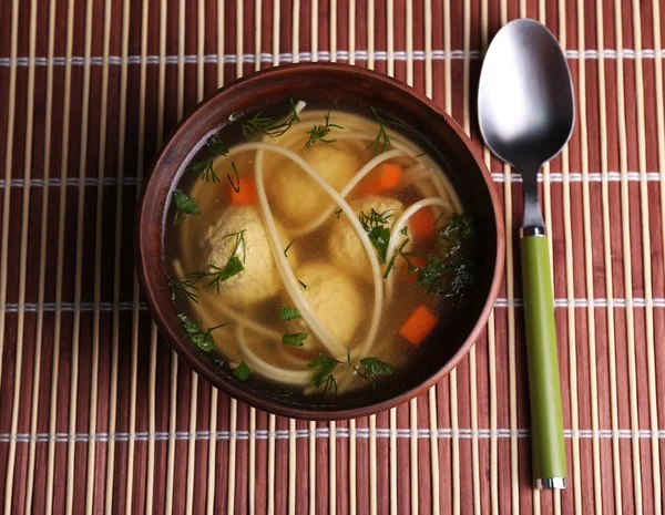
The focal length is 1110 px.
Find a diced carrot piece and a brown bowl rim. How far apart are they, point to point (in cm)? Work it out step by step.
Diced carrot piece: pixel (381, 178), depth ≈ 47.1 cm
Brown bowl rim: pixel (234, 385), depth ≈ 43.5 cm
Difference across the image ≈ 10.2 cm
Depth difference = 47.1 - 43.5 = 3.6 cm
Straight-line distance = sqrt(difference across the image^2 + depth difference^2) = sqrt(10.2^2 + 3.6^2) = 10.8 cm
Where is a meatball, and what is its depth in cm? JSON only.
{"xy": [248, 253], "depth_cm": 45.6}
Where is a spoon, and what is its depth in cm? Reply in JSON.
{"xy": [528, 145], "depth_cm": 49.7}
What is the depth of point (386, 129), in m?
0.47
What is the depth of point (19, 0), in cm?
51.0
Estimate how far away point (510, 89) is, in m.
0.50
